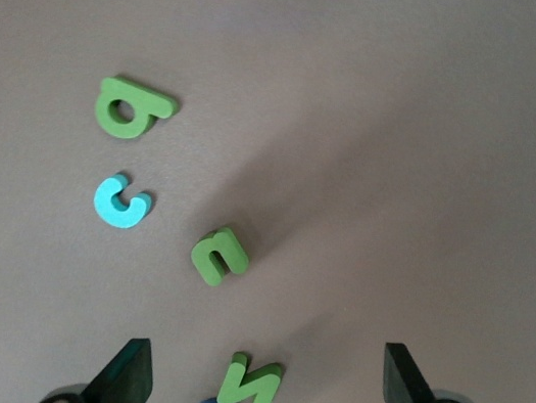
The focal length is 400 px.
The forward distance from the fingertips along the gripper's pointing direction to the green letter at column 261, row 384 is 0.052 m.
